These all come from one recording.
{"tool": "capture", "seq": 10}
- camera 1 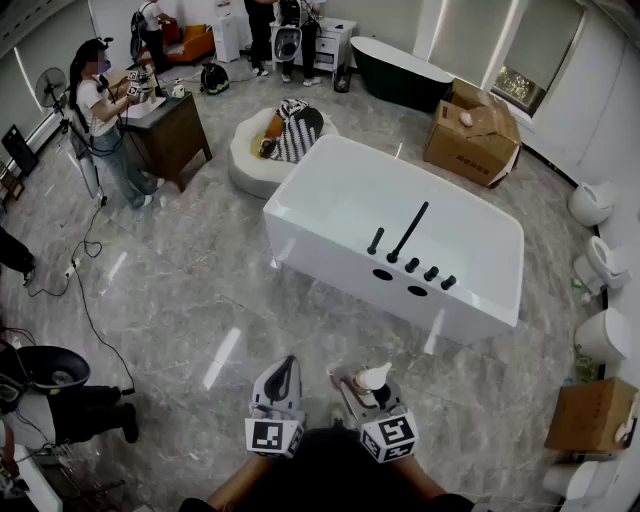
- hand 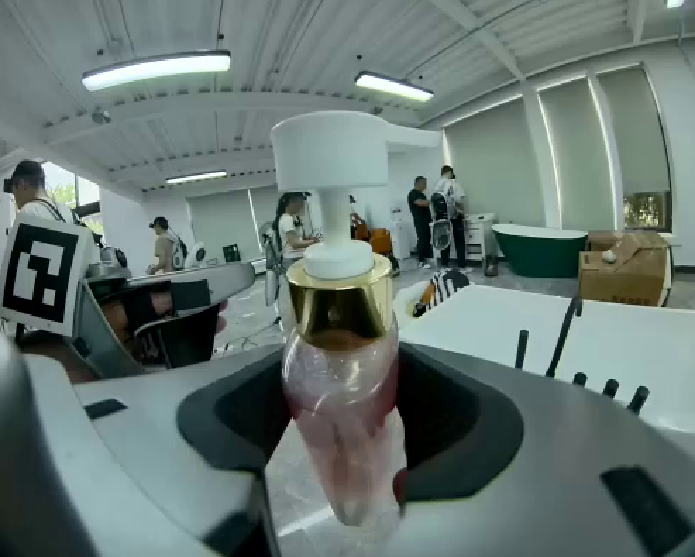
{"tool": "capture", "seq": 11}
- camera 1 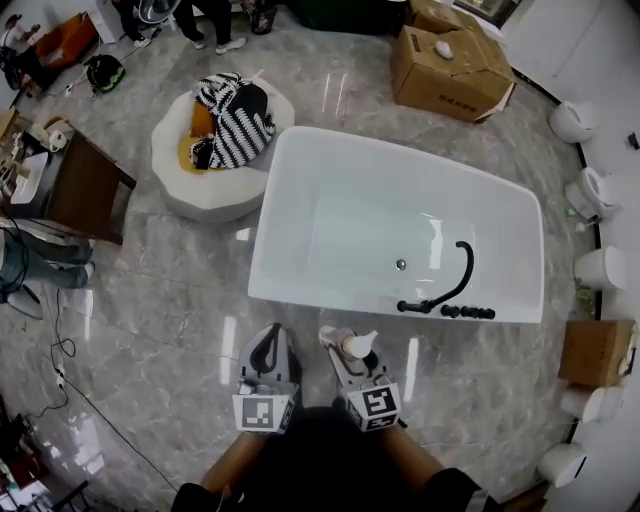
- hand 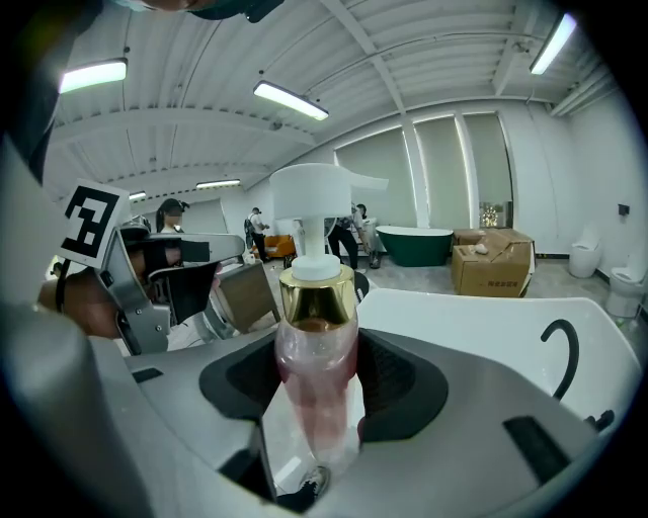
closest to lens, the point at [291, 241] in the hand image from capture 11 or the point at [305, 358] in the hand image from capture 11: The point at [305, 358] in the hand image from capture 11
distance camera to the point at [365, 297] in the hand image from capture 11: 0.84 meters
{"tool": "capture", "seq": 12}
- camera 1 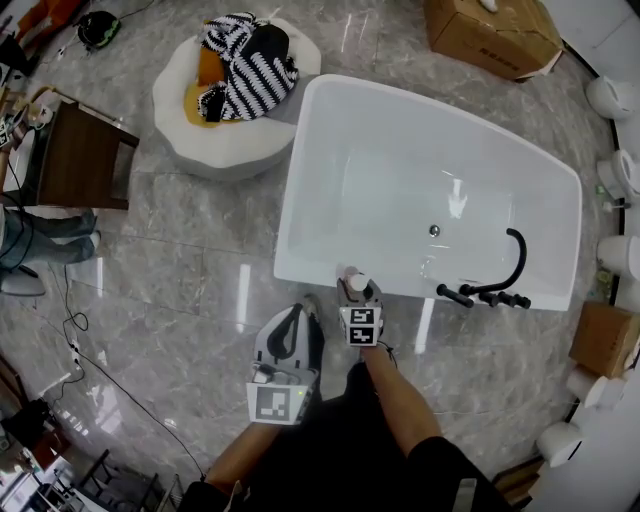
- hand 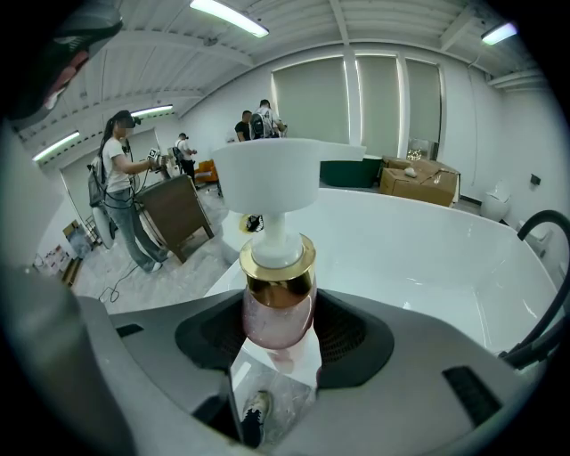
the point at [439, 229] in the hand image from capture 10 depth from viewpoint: 2.70 meters
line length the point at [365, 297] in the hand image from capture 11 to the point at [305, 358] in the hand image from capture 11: 0.83 meters
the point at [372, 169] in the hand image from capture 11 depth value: 2.68 meters
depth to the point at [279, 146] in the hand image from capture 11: 2.92 meters
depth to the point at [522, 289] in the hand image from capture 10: 1.99 meters
